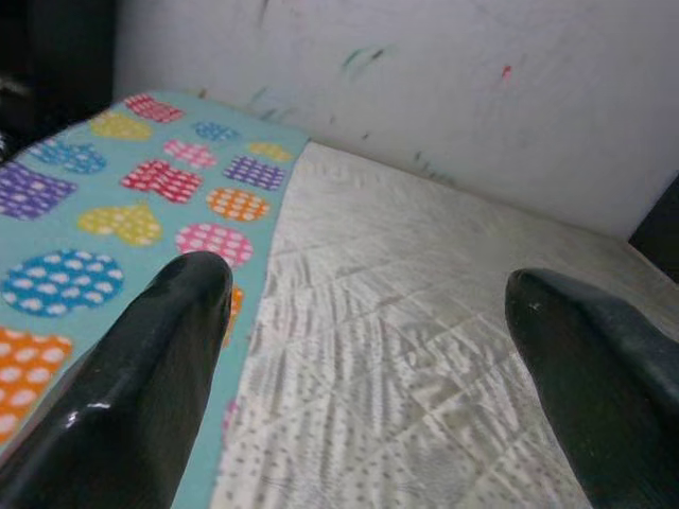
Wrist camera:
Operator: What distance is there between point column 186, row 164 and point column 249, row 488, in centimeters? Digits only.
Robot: 67.9
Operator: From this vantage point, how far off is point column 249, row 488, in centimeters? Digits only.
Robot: 41.2
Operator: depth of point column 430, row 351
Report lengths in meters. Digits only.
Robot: 0.664
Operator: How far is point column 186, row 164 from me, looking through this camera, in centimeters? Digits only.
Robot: 89.7
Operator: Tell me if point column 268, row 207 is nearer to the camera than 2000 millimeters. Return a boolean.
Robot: true
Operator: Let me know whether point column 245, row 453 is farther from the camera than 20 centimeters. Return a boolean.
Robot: true
